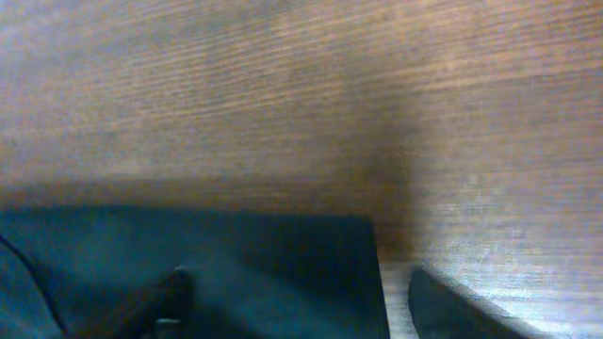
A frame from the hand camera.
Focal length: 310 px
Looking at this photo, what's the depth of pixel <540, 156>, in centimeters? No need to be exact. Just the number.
10

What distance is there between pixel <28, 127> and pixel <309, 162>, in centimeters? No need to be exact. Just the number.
16

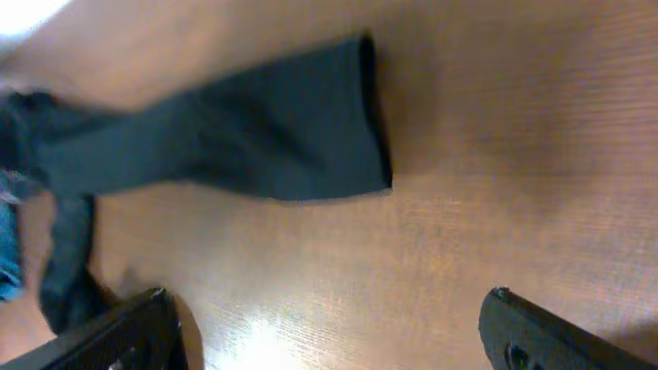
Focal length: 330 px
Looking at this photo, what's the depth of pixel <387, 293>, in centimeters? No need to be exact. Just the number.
18

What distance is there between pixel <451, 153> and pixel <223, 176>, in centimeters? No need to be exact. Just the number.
17

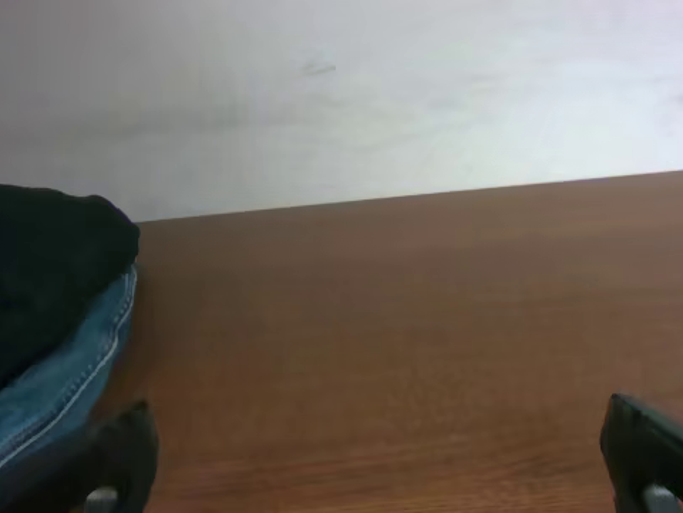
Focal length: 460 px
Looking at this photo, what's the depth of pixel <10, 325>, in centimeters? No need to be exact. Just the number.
31

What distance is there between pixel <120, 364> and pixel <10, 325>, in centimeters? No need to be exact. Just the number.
10

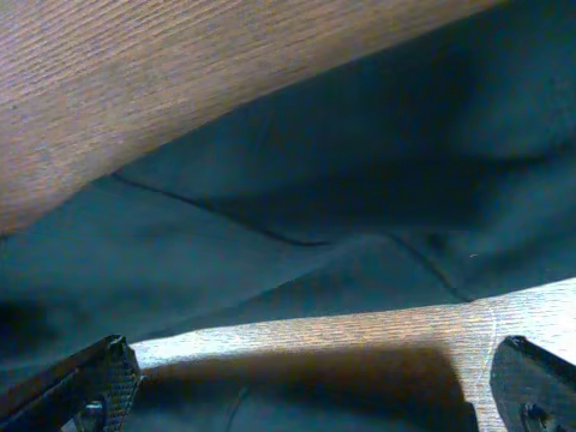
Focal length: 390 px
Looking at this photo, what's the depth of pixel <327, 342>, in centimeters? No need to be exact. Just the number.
17

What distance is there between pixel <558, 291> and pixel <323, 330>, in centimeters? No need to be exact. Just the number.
9

